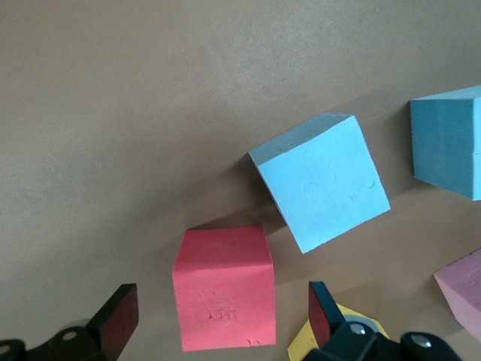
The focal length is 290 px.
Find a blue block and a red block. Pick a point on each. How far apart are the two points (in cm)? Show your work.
Blue block: at (323, 192), depth ~ 16.5 cm
Red block: at (223, 296), depth ~ 17.9 cm
Gap across the image ~ 8.6 cm
Depth gap = 17.9 - 16.5 = 1.4 cm
Distance = sqrt(gap across the image**2 + depth gap**2) = sqrt(8.6**2 + 1.4**2) = 8.7 cm
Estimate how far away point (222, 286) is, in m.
0.177
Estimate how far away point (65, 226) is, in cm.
22.1
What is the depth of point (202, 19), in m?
0.188
